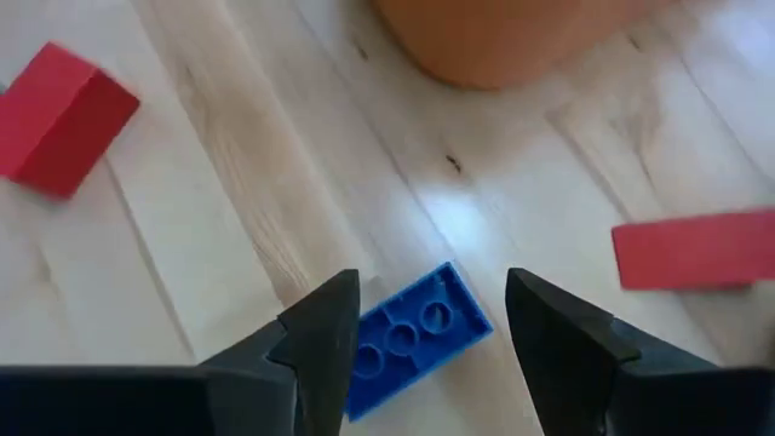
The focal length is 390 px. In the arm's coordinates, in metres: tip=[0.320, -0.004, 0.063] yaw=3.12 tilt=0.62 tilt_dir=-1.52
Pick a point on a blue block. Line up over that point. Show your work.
Blue block: at (417, 333)
Going straight down, the gripper lands at: (424, 298)
Gap right in the image ≈ -0.003 m
Gap up in the image ≈ -0.013 m
Image right, in the arm's axes = (cos(yaw), sin(yaw)) = (cos(3.12), sin(3.12)) = (-1.000, 0.022)
Image up, in the arm's axes = (-sin(yaw), cos(yaw)) = (-0.022, -1.000)
Move = gap right × image right + gap up × image up = -0.003 × (-1.000, 0.022) + (-0.013) × (-0.022, -1.000) = (0.003, 0.013) m
New position = tip + move = (0.320, -0.004) + (0.003, 0.013) = (0.323, 0.009) m
Length of the move = √(0.003² + 0.013²) = 0.013 m
Lined up before moving (within 0.02 m)? 0.013 < 0.02, so yes
